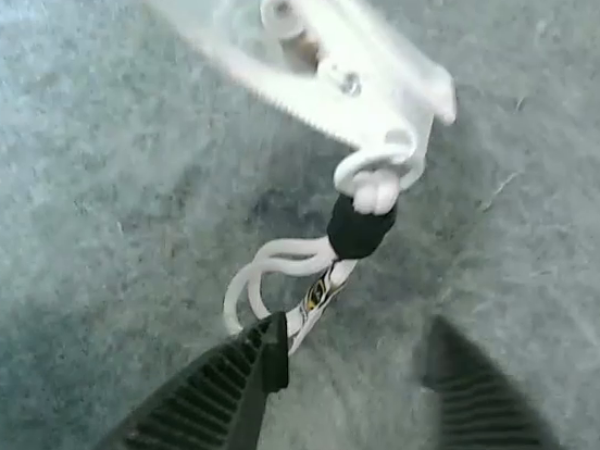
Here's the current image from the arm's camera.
From the camera, how far is pixel column 460, row 63 in cm? Digits only.
34.9
How far away does pixel column 176, row 82 sit from the point where this was shot in cm? Digits only.
29.4
What distance separates pixel column 46, row 104 from the camera in cm? Digits only.
28.7
Can you tell how much farther the camera is from pixel column 573, row 24 than from pixel column 2, row 4 in cm? Digits only.
5.2
How far from the camera would you say pixel column 97, row 355 is in cm? Digits only.
22.8
Along the viewing direction, how far away is pixel column 107, row 379 in cm? Digits only.
22.3
How far does pixel column 46, row 104 sit from pixel column 2, row 4 in cm? Digits only.
9.8
